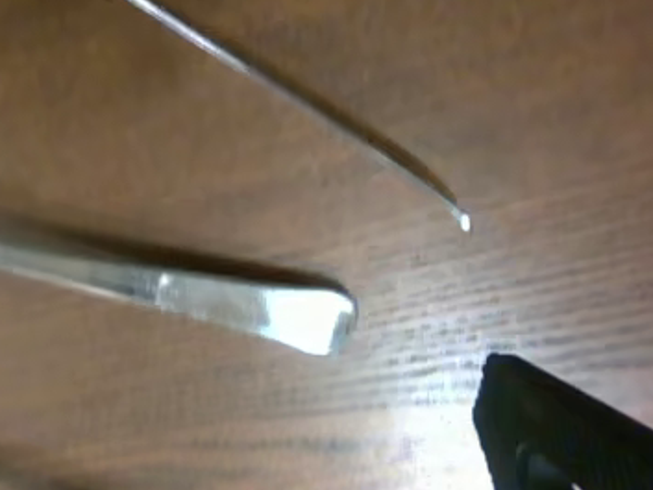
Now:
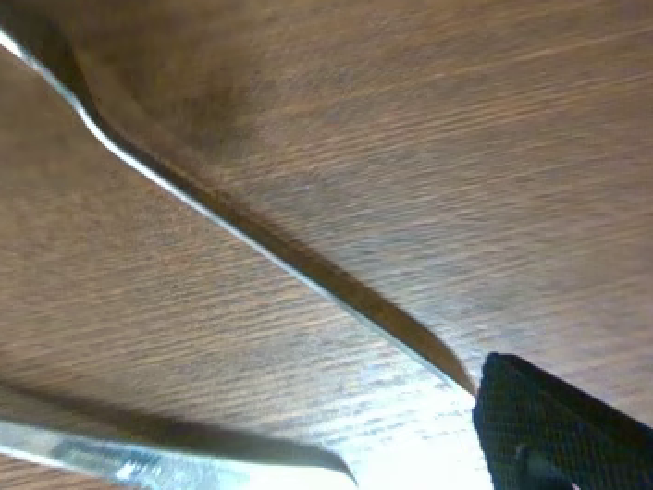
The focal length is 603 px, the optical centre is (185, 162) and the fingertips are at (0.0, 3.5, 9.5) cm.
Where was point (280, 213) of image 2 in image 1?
[282, 57]
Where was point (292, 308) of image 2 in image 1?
[294, 147]
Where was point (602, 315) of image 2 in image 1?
[583, 146]
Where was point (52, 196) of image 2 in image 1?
[70, 47]
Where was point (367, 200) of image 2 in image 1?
[361, 43]
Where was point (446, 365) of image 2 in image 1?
[440, 190]
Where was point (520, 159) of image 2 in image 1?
out of view
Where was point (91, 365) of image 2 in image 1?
[114, 204]
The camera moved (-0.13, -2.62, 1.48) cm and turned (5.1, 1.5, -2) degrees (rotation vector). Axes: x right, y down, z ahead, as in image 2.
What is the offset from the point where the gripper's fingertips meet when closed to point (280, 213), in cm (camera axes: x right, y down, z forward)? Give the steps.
In image 1: (282, 57)
Lens distortion: small
Without the rotation = (282, 57) rotated by (-5.1, -1.5, 2) degrees = (267, 115)
Parallax in y = 115 - 213 = -98 px
Pixels from centre = 115 - 162 = -47 px
Depth = (focal length * move down - pixels from centre * move ahead) / parallax = (603 * (-2.62) - (-47) * 1.48) / (-98) = (-1579.86 - (-69.56)) / (-98) = -1510.3 / (-98) = 15.4 cm
Right of the camera = (x - centre x) * depth / focal length = (280 - 185) * 15.4 / 603 = 2.4 cm
Down from the camera = (y - centre y) * depth / focal length = (213 - 162) * 15.4 / 603 = 1.3 cm
Offset = (right, down, depth) - fingertips = (2.4, 1.3, 15.4) - (0.0, 3.5, 9.5) = (2.4, -2.2, 5.9) cm
Is that point where the fingertips would close? no
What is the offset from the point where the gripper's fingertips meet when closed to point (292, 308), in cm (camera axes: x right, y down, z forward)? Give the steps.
In image 1: (294, 147)
Lens distortion: small
Without the rotation = (294, 147) rotated by (-5.1, -1.5, 2) degrees = (277, 204)
Parallax in y = 204 - 308 = -104 px
Pixels from centre = 204 - 162 = 42 px
Depth = (focal length * move down - pixels from centre * move ahead) / parallax = (603 * (-2.62) - 42 * 1.48) / (-104) = (-1579.86 - 62.16) / (-104) = -1642.02 / (-104) = 15.8 cm
Right of the camera = (x - centre x) * depth / focal length = (292 - 185) * 15.8 / 603 = 2.8 cm
Down from the camera = (y - centre y) * depth / focal length = (308 - 162) * 15.8 / 603 = 3.8 cm
Offset = (right, down, depth) - fingertips = (2.8, 3.8, 15.8) - (0.0, 3.5, 9.5) = (2.8, 0.3, 6.3) cm
Is that point where the fingertips would close? no
